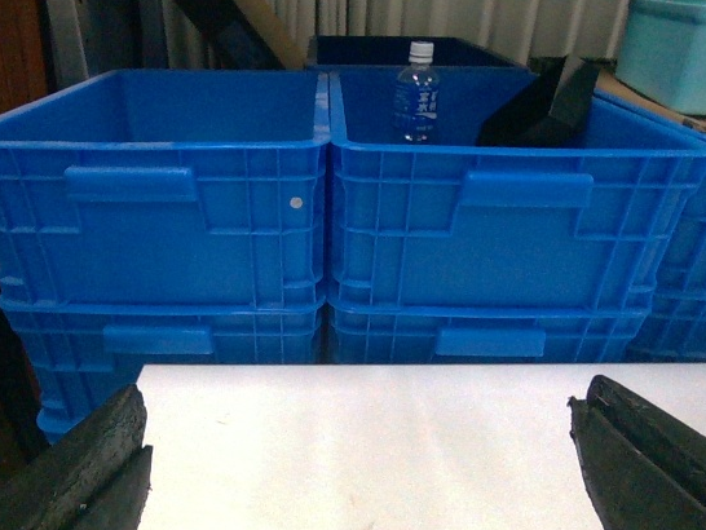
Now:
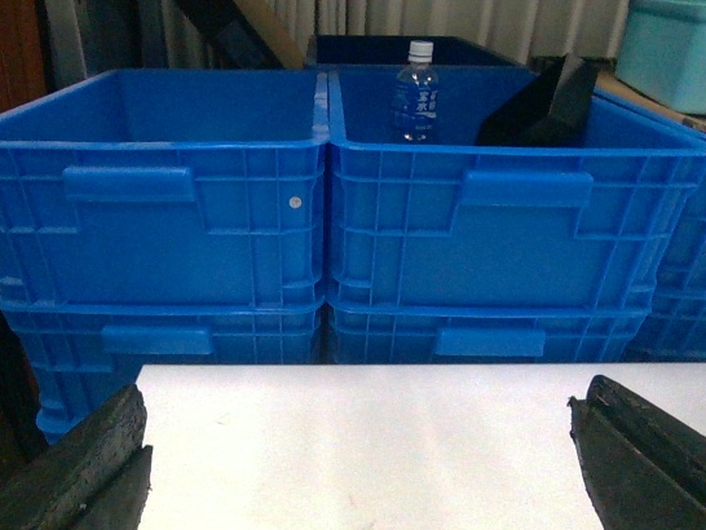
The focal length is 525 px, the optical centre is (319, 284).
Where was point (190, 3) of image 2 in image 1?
[191, 3]
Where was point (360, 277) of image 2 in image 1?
[360, 277]
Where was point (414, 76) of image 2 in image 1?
[415, 77]
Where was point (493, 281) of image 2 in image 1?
[493, 281]
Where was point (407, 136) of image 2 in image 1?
[408, 136]
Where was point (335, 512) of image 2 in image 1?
[336, 512]
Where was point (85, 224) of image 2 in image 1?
[87, 224]
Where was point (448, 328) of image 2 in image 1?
[448, 329]
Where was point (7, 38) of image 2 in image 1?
[8, 38]
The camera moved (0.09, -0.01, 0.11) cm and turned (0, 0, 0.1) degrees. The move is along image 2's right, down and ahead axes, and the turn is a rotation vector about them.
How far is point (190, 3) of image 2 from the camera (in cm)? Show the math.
Same point in image 1: (191, 3)
Lens distortion: small
Without the rotation = (191, 3) rotated by (0, 0, -0.1) degrees = (191, 3)
Disparity in x = 191 - 190 = 1 px, too small to triangulate
Depth ≈ 114.4 cm
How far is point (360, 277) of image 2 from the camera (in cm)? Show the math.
Same point in image 1: (360, 277)
Lens distortion: small
Without the rotation = (360, 277) rotated by (0, 0, -0.1) degrees = (360, 277)
Disparity in x = 360 - 360 = 0 px, too small to triangulate
Depth ≈ 47.9 cm
